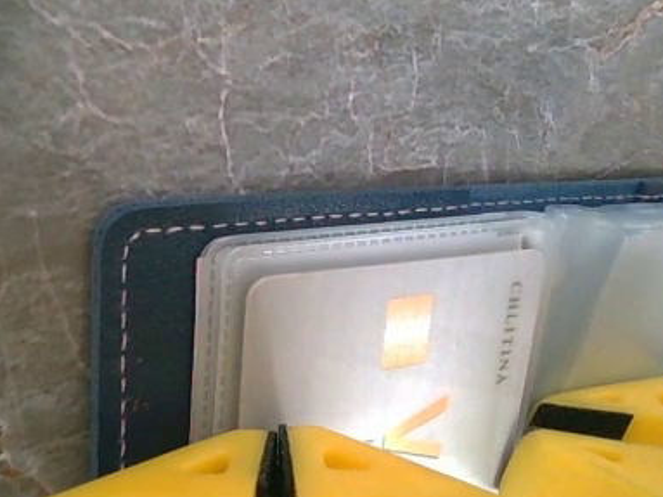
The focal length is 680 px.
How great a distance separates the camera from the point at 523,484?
0.389ft

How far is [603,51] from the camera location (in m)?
0.12

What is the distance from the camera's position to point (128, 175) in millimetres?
79

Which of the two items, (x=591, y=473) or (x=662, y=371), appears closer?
(x=591, y=473)

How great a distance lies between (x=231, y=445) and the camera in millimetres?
83

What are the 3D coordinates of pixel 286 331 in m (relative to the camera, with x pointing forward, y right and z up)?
(0.093, -0.006, -0.011)

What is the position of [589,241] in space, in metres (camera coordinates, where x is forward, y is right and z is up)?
(0.127, 0.046, 0.001)

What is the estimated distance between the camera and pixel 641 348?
5.79 inches

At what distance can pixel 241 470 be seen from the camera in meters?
0.08

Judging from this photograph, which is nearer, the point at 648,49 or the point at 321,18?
the point at 321,18

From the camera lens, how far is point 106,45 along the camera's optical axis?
7.3 centimetres

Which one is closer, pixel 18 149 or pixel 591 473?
pixel 18 149

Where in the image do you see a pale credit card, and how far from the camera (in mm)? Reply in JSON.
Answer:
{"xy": [386, 343], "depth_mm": 104}

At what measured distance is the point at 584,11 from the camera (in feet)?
0.38

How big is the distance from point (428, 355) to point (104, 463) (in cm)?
5.1

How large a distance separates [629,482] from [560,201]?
0.154ft

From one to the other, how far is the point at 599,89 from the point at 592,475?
0.06 meters

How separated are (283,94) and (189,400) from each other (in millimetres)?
42
